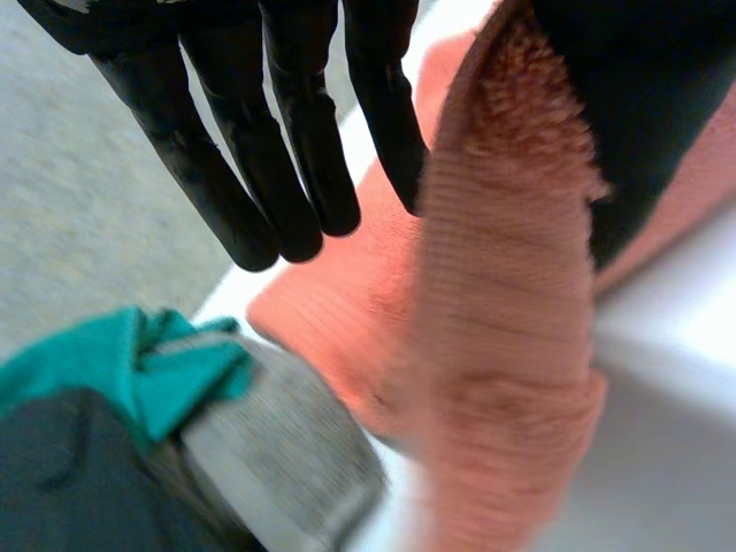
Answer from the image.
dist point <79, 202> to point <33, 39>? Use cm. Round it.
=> It's about 16cm.
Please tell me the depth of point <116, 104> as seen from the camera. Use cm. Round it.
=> The depth is 50cm.
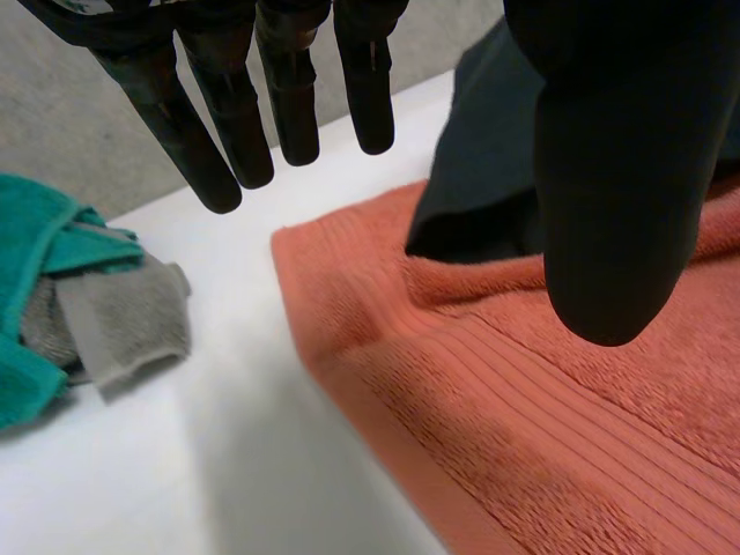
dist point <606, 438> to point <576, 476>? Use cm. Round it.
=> It's about 2cm.
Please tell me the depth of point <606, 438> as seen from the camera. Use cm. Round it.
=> The depth is 15cm.
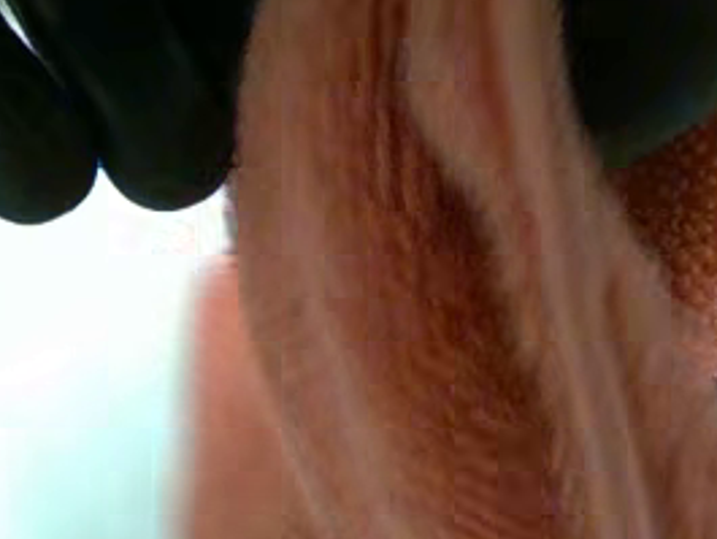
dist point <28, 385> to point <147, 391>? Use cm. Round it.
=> It's about 5cm.
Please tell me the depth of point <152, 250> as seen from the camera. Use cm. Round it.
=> The depth is 40cm.
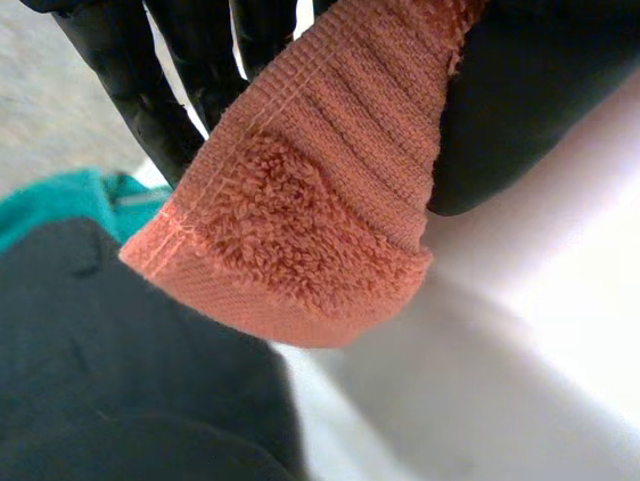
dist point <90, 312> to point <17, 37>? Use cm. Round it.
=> It's about 46cm.
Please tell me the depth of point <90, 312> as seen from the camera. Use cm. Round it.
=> The depth is 23cm.
